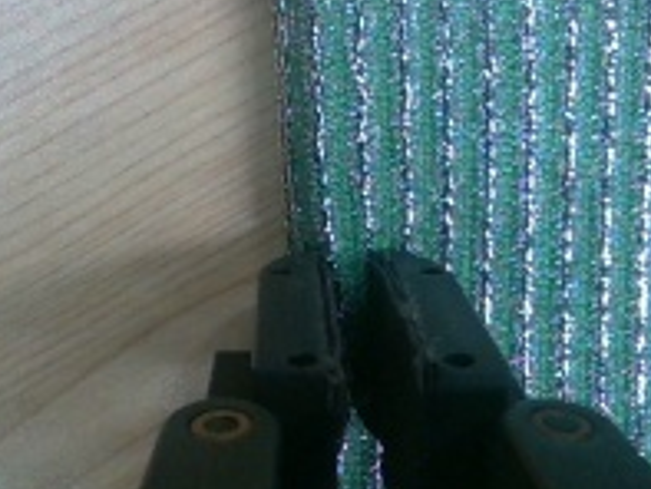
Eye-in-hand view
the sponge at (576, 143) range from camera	4.1 inches
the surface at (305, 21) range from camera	3.8 inches
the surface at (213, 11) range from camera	4.4 inches
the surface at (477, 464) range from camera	3.0 inches
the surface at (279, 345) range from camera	3.1 inches
